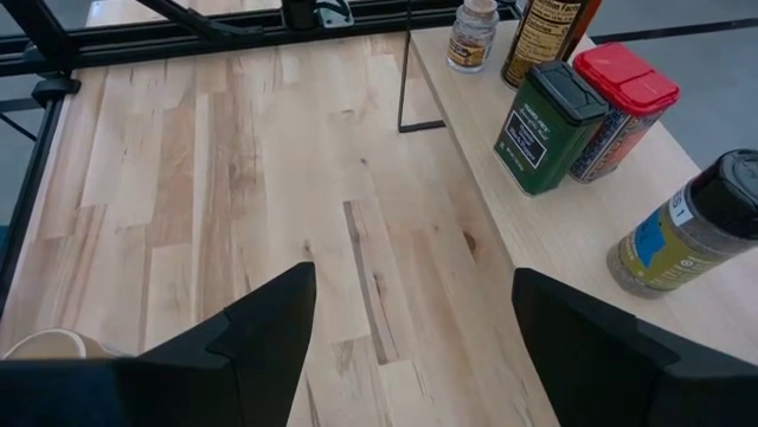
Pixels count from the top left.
Looking at this photo's reflection in a mirror, which side of the picture is the dark green tin located at column 559, row 110 on, right or left? Return JSON.
Answer:
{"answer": "left"}
Suppose the arm on whichever side of the frame is closer handles the red-topped tin located at column 635, row 88. Is that the left-side arm? Return JSON.
Answer:
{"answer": "no"}
If the camera pans steadily, which direction, right or left, keeps the dark green tin located at column 559, row 110 in view the longest? Return JSON.
Answer:
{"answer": "right"}
